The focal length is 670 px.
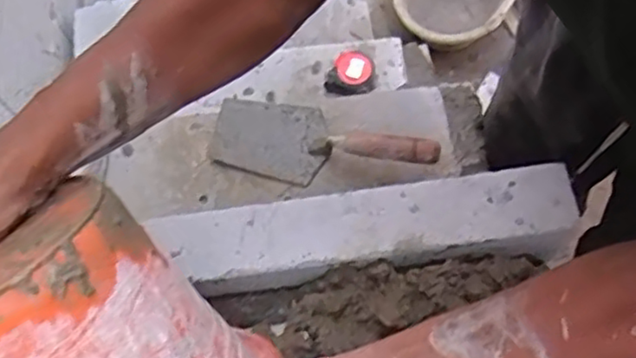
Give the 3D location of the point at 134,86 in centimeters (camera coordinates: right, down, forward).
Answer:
(-11.9, -6.0, 44.2)

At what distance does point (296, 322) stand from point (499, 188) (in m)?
0.258

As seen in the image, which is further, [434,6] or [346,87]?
[434,6]

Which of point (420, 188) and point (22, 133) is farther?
point (420, 188)

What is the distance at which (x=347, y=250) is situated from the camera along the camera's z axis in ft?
2.282

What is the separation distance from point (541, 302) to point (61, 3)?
1349mm

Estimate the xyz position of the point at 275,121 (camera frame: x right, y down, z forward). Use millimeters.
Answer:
(-57, -77, 916)

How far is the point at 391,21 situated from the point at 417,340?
48.18 inches

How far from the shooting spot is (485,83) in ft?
4.951

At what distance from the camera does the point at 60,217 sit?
411mm

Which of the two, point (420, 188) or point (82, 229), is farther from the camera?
point (420, 188)

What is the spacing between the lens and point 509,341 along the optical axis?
1.280ft

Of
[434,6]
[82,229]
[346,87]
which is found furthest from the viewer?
[434,6]

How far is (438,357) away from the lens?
39.7cm

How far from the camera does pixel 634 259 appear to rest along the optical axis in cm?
39.5

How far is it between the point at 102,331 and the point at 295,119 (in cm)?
58.2

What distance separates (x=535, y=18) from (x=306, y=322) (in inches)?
16.04

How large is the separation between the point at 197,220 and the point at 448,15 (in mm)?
1093

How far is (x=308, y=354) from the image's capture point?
648 millimetres

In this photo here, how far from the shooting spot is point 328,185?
89.2cm

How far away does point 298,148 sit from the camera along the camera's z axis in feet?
2.991

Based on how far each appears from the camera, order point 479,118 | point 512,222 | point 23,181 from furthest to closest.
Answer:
point 479,118, point 512,222, point 23,181

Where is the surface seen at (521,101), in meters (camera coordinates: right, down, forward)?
(0.238, -0.090, 0.786)
